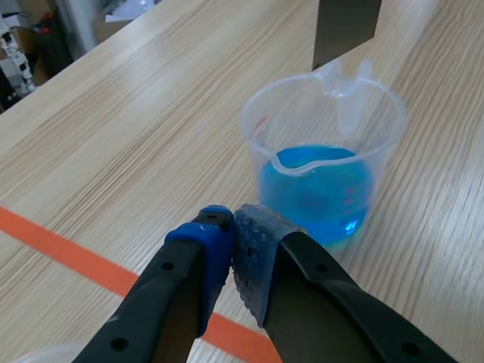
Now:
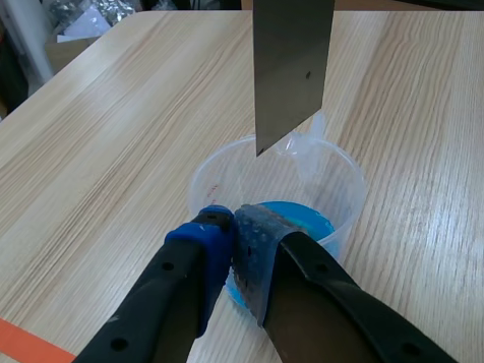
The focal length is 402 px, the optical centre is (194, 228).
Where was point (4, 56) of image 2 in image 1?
[53, 32]
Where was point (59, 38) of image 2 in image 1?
[107, 17]
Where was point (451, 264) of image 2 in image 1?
[481, 215]
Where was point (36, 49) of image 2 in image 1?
[84, 27]
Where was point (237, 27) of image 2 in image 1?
[290, 1]
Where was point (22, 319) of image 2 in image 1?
[73, 234]
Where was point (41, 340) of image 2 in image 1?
[89, 251]
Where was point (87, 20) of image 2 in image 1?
[136, 2]
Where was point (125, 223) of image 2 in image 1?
[171, 162]
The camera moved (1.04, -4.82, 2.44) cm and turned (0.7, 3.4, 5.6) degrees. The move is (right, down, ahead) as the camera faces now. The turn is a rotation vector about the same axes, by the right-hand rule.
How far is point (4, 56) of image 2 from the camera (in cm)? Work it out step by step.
Same point in image 1: (53, 32)
Lens distortion: small
Corrected for the turn = (53, 32) rotated by (-0.7, -3.4, -5.6) degrees = (8, 49)
Parallax in y = 49 - 56 = -7 px, too small to triangulate
Estimated depth ≈ 216.2 cm
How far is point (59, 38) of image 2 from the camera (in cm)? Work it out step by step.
Same point in image 1: (107, 17)
Lens distortion: small
Corrected for the turn = (107, 17) rotated by (-0.7, -3.4, -5.6) degrees = (62, 31)
Parallax in y = 31 - 38 = -7 px, too small to triangulate
Estimated depth ≈ 218.1 cm
